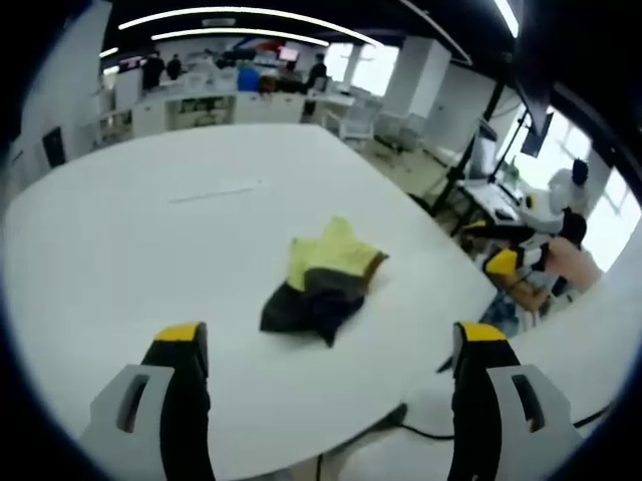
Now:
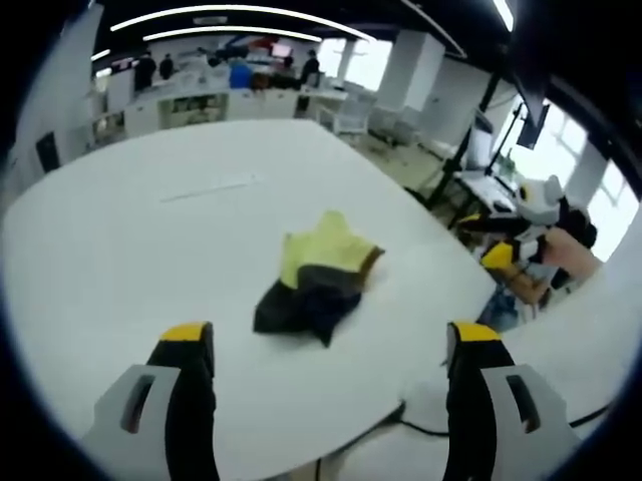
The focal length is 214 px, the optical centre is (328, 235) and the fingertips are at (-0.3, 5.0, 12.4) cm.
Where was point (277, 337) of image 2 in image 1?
[281, 336]
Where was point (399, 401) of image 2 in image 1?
[400, 403]
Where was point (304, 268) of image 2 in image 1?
[310, 271]
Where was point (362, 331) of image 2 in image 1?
[365, 333]
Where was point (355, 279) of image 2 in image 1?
[359, 282]
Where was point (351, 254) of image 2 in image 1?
[356, 258]
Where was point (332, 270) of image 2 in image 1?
[337, 273]
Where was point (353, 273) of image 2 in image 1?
[357, 277]
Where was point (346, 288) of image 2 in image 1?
[350, 291]
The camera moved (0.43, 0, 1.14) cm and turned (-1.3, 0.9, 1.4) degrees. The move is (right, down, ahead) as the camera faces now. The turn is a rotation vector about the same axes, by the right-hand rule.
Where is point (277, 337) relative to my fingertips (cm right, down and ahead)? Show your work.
Same point in image 1: (281, 336)
Lens distortion: small
Without the rotation = (281, 336) rotated by (1.3, -0.9, -1.4) degrees = (280, 332)
Shift in y = 332 − 337 = -5 px, too small to triangulate
Depth ≈ 27.4 cm
Right of the camera ≈ -7.4 cm
Down from the camera ≈ 14.6 cm
Offset = (right, down, depth) − fingertips = (-7.4, 14.6, 27.4) − (-0.3, 5.0, 12.4) = (-7.1, 9.6, 15.0) cm
If I closed now, would that point be between the fingertips? no
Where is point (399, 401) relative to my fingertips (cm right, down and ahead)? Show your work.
Same point in image 1: (400, 403)
Lens distortion: too large to triangulate
Depth ≈ 23.2 cm
Right of the camera ≈ 10.5 cm
Down from the camera ≈ 24.7 cm
Offset = (right, down, depth) − fingertips = (10.5, 24.7, 23.2) − (-0.3, 5.0, 12.4) = (10.8, 19.7, 10.8) cm
If I closed now, would that point be between the fingertips? no
